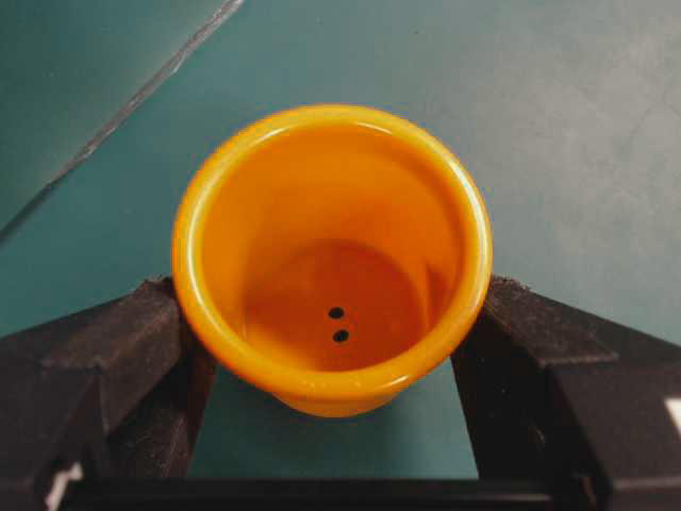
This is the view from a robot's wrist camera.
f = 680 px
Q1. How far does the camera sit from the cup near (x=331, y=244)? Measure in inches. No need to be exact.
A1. about 6 inches

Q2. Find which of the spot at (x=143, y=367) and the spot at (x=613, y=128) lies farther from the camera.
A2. the spot at (x=613, y=128)

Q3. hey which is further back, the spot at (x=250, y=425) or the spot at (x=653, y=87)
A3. the spot at (x=653, y=87)

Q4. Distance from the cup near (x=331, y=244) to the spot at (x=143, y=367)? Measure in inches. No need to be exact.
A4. about 3 inches

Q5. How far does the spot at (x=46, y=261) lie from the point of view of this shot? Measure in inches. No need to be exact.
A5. about 7 inches

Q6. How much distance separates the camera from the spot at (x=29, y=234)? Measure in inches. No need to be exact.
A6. about 7 inches

